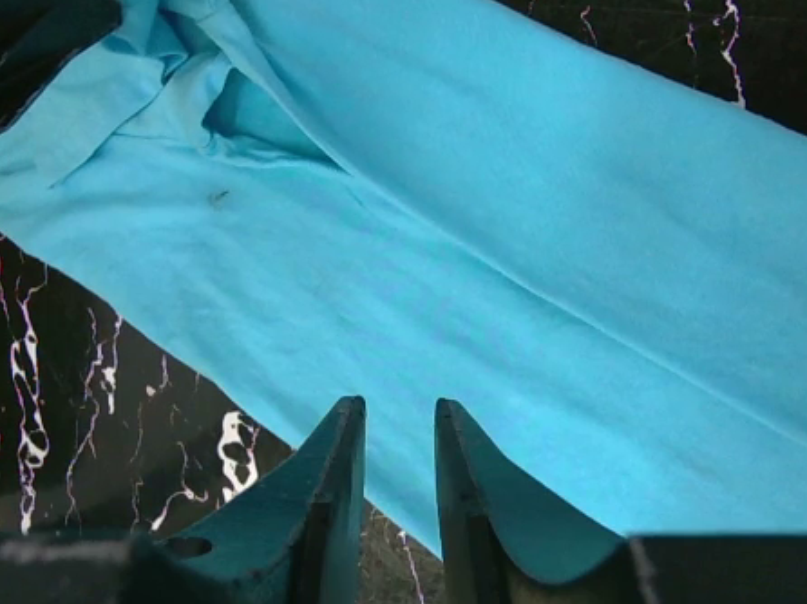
(1) Determine how far the end effector tips are from the turquoise cloth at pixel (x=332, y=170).
A. 8.8 centimeters
B. 32.1 centimeters
C. 4.6 centimeters
D. 16.8 centimeters
Solution: D. 16.8 centimeters
